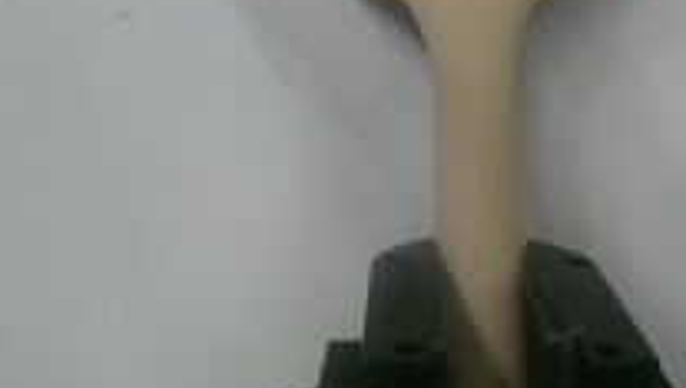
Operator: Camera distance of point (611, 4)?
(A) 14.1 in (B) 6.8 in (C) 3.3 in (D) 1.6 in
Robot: (B)
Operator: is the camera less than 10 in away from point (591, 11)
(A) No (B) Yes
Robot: (B)
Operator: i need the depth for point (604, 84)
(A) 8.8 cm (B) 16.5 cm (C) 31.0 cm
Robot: (B)
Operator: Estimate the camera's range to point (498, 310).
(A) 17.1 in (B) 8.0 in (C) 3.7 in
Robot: (C)
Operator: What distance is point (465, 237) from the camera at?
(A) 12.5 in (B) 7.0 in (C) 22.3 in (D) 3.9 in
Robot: (D)
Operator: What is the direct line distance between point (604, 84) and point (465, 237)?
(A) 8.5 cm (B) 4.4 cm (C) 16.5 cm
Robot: (A)
